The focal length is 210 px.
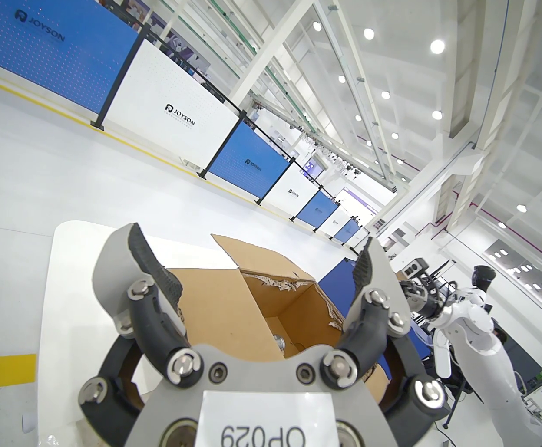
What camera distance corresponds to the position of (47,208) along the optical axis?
3.306 ft

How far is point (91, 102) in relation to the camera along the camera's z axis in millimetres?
1974

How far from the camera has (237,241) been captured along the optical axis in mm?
452

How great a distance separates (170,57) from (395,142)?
957.1cm

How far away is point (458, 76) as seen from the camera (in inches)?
181.24

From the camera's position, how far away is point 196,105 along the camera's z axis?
8.315ft

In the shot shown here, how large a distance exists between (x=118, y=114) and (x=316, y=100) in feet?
27.30

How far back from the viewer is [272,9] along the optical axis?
6.11m

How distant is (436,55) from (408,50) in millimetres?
730

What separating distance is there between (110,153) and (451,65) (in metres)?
6.75

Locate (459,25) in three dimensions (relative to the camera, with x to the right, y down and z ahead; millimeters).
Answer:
(3590, -3765, 3612)

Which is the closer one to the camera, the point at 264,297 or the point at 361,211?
the point at 264,297

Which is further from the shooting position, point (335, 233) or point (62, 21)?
point (335, 233)

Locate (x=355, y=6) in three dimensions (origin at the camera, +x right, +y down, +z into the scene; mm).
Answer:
(2058, -5290, 4864)

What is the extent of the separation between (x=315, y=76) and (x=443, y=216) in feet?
28.47

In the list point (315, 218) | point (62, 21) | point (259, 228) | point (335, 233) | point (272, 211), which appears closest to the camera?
point (62, 21)

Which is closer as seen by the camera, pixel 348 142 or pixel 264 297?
pixel 264 297

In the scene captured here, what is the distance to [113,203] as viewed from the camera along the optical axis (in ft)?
4.67

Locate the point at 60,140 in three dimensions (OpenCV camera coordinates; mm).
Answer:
(-1685, -669, 1502)

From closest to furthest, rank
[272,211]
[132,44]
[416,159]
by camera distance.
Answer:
[132,44], [272,211], [416,159]

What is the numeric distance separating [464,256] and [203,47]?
1418.5 centimetres

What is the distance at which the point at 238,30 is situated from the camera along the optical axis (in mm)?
6485

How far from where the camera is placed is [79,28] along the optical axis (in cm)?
157.1
